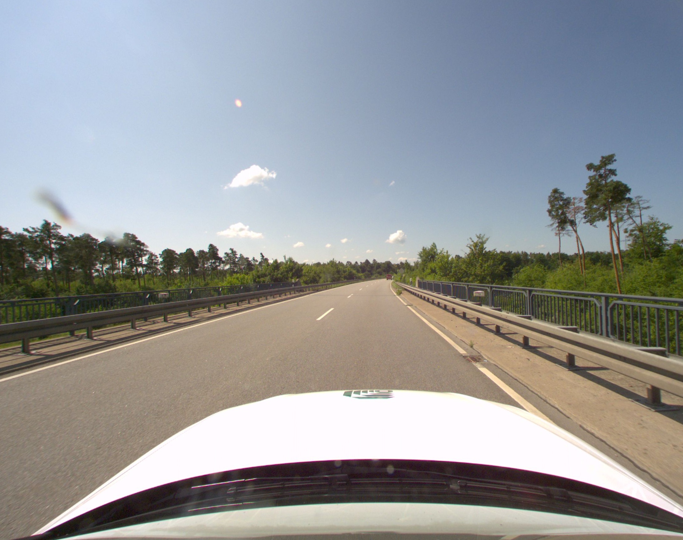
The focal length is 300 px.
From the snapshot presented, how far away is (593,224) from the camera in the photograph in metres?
48.9

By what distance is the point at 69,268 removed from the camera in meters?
72.2

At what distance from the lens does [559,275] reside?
46910 millimetres

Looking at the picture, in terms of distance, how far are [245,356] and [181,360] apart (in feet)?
3.70

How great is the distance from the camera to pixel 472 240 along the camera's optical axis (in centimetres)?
3088

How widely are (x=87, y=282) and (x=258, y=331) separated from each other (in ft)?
270

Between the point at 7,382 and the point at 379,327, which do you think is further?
the point at 379,327

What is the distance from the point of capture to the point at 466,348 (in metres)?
6.19

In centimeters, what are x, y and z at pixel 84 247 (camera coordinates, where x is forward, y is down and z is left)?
(7428, -495, 5826)

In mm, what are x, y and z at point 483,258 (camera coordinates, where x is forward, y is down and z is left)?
(30350, -1163, -14795)

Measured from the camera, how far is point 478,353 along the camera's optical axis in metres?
5.66

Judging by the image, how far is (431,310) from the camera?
1250 cm

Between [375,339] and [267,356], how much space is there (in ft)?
8.54

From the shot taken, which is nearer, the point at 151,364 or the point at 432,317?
the point at 151,364

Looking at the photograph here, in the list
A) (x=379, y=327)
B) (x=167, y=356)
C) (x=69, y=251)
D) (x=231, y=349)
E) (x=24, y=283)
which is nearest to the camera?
(x=167, y=356)

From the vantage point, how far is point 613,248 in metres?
36.5

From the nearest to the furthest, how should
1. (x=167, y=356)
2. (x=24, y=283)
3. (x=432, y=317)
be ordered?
(x=167, y=356), (x=432, y=317), (x=24, y=283)

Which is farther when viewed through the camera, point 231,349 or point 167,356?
point 231,349

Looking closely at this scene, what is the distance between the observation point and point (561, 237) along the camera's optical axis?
212 ft

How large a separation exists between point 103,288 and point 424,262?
67.0 meters

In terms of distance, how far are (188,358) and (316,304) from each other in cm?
1158

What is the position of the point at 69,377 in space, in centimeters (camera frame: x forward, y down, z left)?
(500, 165, 417)

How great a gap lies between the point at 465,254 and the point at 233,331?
27185 mm
